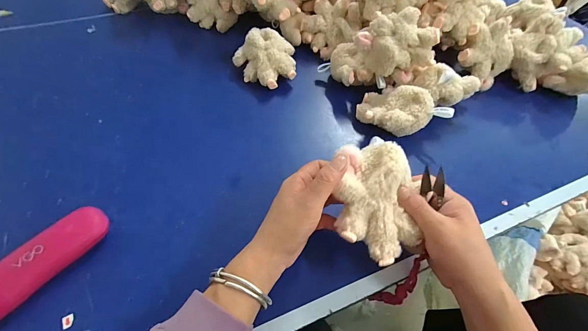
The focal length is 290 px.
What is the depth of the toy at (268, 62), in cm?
54.5
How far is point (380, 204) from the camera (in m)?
0.295
